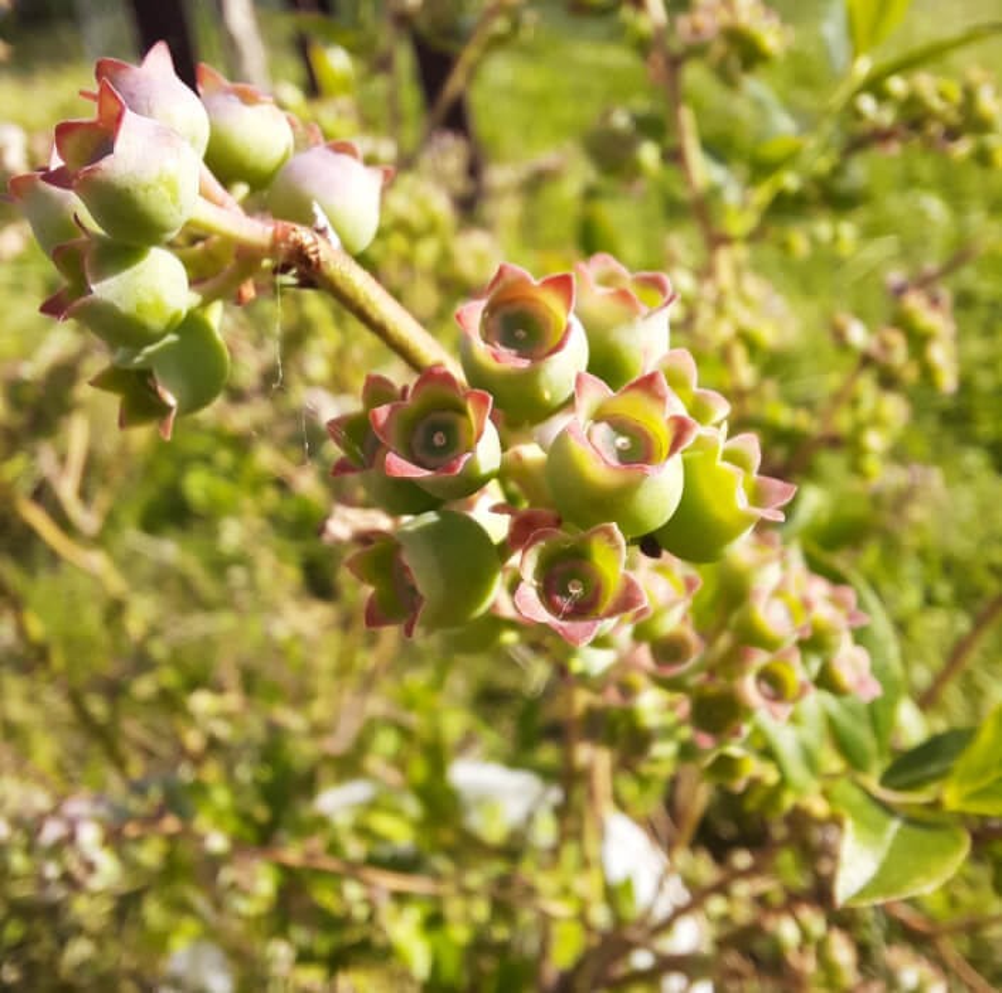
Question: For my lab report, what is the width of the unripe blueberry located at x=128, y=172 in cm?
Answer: 1.0 centimetres

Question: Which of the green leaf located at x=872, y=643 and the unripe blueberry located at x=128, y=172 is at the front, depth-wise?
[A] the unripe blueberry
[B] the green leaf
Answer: A

